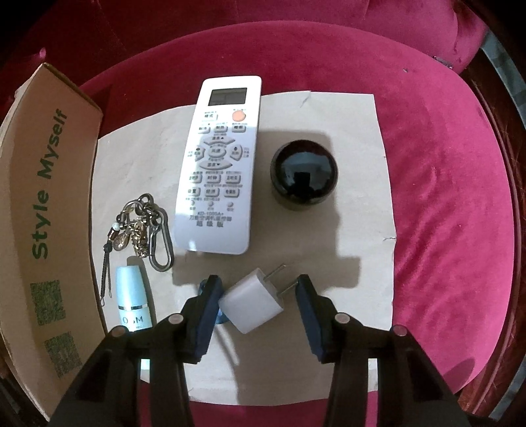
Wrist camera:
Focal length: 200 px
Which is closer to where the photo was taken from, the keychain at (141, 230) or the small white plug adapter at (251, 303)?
the small white plug adapter

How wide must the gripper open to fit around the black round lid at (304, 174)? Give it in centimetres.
3.5 centimetres

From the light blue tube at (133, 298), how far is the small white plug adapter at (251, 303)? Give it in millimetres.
91 millimetres

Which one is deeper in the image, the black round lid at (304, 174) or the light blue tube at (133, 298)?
the light blue tube

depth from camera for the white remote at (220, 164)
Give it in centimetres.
11.6 centimetres

